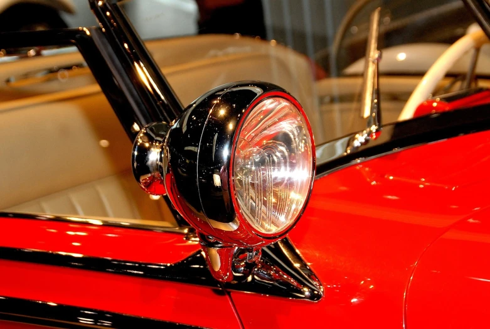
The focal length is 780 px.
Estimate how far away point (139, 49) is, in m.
0.995
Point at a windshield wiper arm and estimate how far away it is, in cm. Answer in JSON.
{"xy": [369, 88], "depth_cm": 110.4}
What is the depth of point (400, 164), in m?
0.996
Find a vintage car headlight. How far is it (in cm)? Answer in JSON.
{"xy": [232, 168], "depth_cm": 73.1}
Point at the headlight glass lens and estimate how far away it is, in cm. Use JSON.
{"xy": [273, 166], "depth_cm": 79.7}
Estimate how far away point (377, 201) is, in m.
0.915
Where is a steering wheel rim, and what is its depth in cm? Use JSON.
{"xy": [441, 71], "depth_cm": 124.2}
